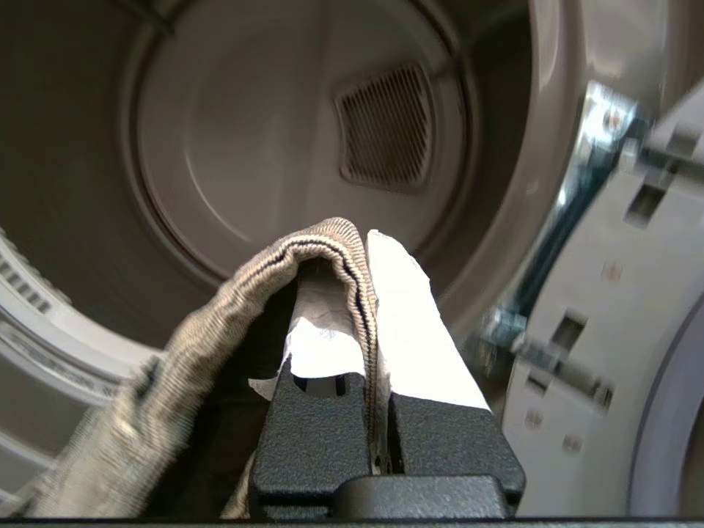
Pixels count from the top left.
Give me the range from the camera to the point at <17, 316>. No need to be exact. Reply in plain English.
Answer: Close to 30 centimetres.
Which is closer to where the photo was taken from, the point at <455, 23> or the point at <554, 157>? Reply in plain English.
Answer: Closer: the point at <554, 157>
How far apart are the point at <17, 316> and the point at <554, 157> in real space, point to point? No need to be exact. Reply in plain English.
Answer: Close to 36 centimetres.
Give me the range from the camera to the point at <347, 160>. No need to be exact. Reply in plain English.
Answer: Close to 90 centimetres.
Is the point at <673, 397> or the point at <83, 389> the nearer one? Reply in plain English.
Answer: Closer: the point at <673, 397>
How far away from the viewer does the point at <53, 446> sit? No need to be exact. Reply in plain English.
Answer: Maybe 31 centimetres.
How far is the point at <347, 160> from the point at <53, 446>? No need to be exact. Reply in plain English.
Answer: It comes to 70 centimetres.
